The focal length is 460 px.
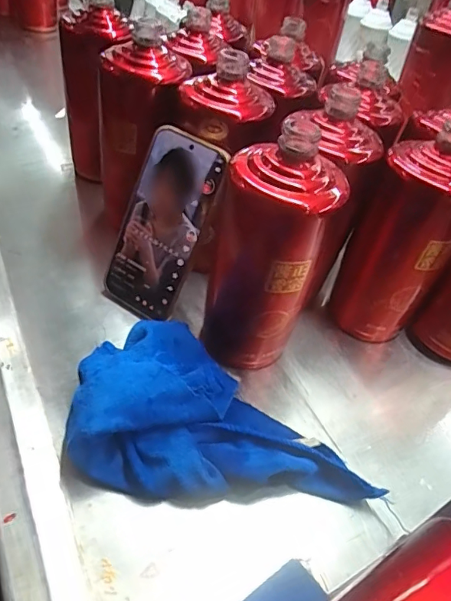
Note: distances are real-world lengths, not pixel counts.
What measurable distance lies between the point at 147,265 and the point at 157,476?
18.1 centimetres

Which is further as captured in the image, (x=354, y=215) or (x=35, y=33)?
(x=35, y=33)

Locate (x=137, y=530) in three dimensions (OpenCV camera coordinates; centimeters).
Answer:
(-5.5, 14.5, 29.1)

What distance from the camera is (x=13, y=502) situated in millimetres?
287

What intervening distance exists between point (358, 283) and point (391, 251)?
4.4cm

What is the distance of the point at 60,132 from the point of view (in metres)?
1.198

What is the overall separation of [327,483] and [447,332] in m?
0.186

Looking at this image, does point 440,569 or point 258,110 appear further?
point 258,110

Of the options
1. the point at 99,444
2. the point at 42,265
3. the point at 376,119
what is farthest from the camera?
the point at 42,265

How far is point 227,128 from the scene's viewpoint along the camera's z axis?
365mm

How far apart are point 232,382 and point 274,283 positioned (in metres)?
0.099

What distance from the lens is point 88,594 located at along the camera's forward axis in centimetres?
26.5

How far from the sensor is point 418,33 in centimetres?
55.7

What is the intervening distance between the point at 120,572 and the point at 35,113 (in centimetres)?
114.4

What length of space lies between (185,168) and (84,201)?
0.745 ft

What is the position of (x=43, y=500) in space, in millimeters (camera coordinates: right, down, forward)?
(-117, 128, 296)

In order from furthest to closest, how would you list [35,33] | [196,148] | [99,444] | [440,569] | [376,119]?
1. [35,33]
2. [376,119]
3. [196,148]
4. [99,444]
5. [440,569]

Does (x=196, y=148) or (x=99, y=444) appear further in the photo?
(x=196, y=148)

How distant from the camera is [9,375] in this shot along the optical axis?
0.354 metres

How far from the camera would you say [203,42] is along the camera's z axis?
43.9cm

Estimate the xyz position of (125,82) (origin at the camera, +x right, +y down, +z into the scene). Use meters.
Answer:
(-0.084, -0.183, 0.389)

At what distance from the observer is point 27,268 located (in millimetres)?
443

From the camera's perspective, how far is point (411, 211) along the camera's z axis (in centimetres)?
35.7
